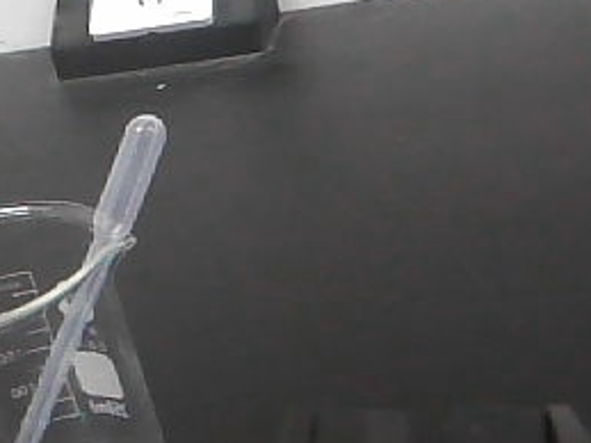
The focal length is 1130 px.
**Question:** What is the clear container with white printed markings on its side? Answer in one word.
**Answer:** Beaker

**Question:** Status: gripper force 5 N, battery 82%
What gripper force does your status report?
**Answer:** 5 N

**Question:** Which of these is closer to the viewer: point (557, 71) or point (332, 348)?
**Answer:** point (332, 348)

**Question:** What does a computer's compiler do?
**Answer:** Translates source code into machine code

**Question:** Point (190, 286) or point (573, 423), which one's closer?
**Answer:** point (573, 423)

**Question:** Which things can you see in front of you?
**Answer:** A beaker, a plastic pipette and part of a black device

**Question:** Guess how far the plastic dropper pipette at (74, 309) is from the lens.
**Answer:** 32.5 centimetres

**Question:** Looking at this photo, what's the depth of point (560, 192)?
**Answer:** 50.7 centimetres

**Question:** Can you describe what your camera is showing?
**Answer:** A translucent plastic pipette leans in a clear beaker on a dark surface, with part of a black device with a white panel at the top.

